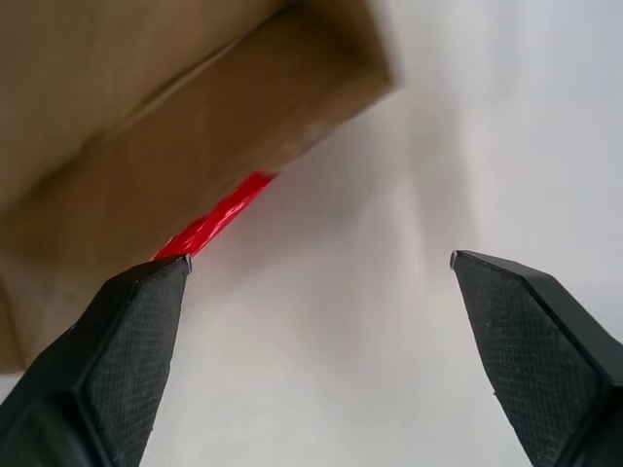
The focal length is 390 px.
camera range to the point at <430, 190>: 0.133 m
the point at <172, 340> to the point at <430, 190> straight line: 0.094 m
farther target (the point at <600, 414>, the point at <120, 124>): the point at <120, 124>
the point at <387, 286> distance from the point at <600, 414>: 0.074 m
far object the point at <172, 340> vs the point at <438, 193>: the point at <438, 193>
